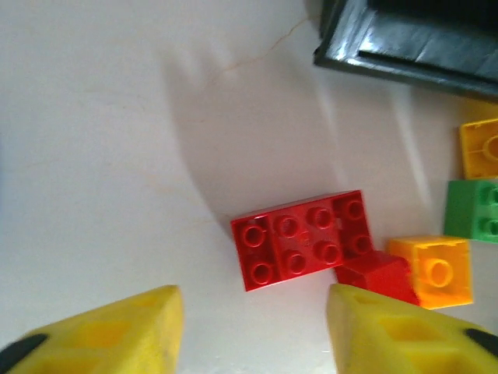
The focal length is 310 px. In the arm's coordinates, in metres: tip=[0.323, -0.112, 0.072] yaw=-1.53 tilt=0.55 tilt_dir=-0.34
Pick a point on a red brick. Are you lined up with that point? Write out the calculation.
Red brick: at (300, 238)
Going straight down, the gripper lands at: (228, 265)
Offset right in the picture ≈ 0.030 m
Offset up in the picture ≈ 0.014 m
Picture right, in the arm's axes = (cos(yaw), sin(yaw)) = (cos(-1.53), sin(-1.53)) = (0.041, -0.999)
Picture up, in the arm's axes = (-sin(yaw), cos(yaw)) = (0.999, 0.041)
Move = offset right * picture right + offset up * picture up = 0.030 * (0.041, -0.999) + 0.014 * (0.999, 0.041) = (0.015, -0.029) m
Target = tip + move = (0.323, -0.112) + (0.015, -0.029) = (0.338, -0.141) m
Length of the move = sqrt(0.015^2 + (-0.029)^2) = 0.033 m
Lined up (within 0.02 m)? 0.033 >= 0.02, so no
